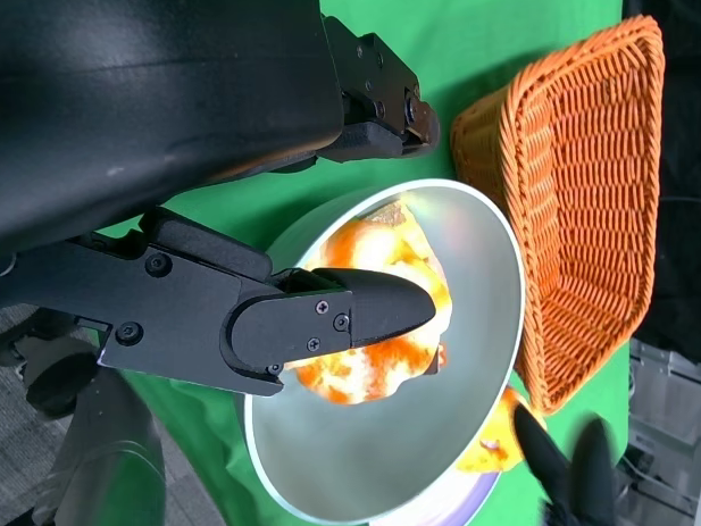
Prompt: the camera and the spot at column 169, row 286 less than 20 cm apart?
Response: yes

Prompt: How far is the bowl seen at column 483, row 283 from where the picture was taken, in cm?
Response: 29.2

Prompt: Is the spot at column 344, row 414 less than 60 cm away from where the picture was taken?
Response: yes

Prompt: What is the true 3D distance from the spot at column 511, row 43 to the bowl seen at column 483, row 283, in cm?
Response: 21.8

